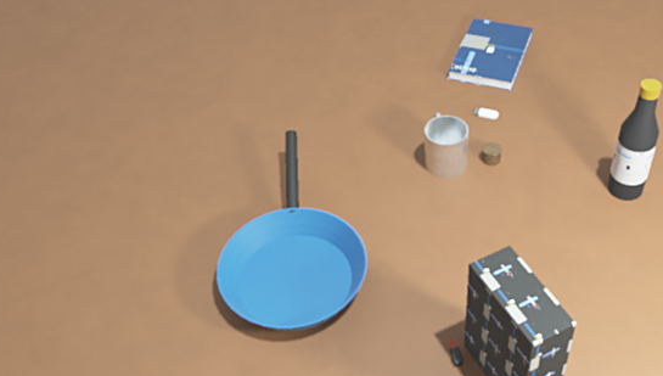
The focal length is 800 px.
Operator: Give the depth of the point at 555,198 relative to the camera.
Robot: 138 cm
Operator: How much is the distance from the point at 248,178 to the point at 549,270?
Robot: 56 cm
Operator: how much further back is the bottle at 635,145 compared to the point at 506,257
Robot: 22 cm
